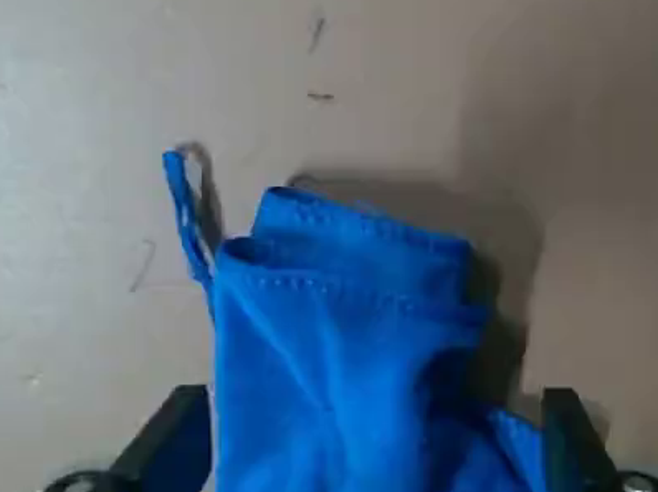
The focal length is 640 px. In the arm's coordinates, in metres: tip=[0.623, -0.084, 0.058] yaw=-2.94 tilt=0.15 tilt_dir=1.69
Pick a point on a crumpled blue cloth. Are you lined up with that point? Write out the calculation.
Crumpled blue cloth: at (364, 370)
Where the gripper would land: (385, 357)
Gap right in the picture ~ -0.006 m
Gap up in the picture ~ -0.006 m
Picture right, in the arm's axes = (cos(yaw), sin(yaw)) = (cos(-2.94), sin(-2.94)) = (-0.980, -0.200)
Picture up, in the arm's axes = (-sin(yaw), cos(yaw)) = (0.200, -0.980)
Move = gap right * picture right + gap up * picture up = -0.006 * (-0.980, -0.200) + (-0.006) * (0.200, -0.980) = (0.005, 0.007) m
Goal = tip + move = (0.623, -0.084) + (0.005, 0.007) = (0.628, -0.077) m
Length of the move = sqrt(0.005**2 + 0.007**2) = 0.009 m
Lined up (within 0.02 m)? 0.009 < 0.02, so yes
